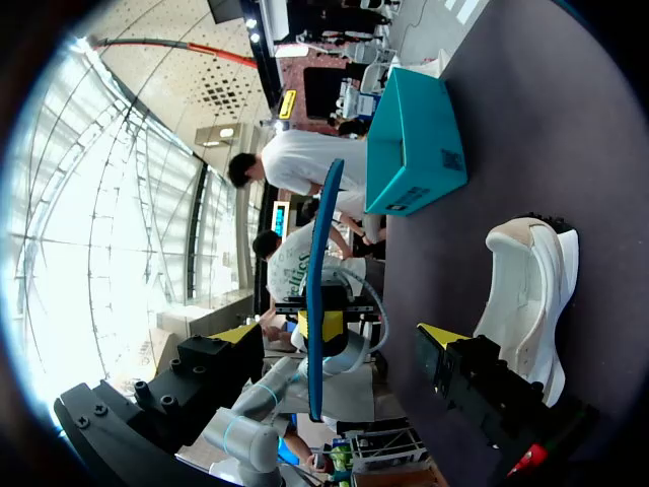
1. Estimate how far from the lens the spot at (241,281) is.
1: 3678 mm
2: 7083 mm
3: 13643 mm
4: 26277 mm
2
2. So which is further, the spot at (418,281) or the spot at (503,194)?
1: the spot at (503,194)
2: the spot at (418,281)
2
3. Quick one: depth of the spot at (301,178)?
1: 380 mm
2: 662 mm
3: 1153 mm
3
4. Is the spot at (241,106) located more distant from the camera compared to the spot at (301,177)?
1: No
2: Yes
2
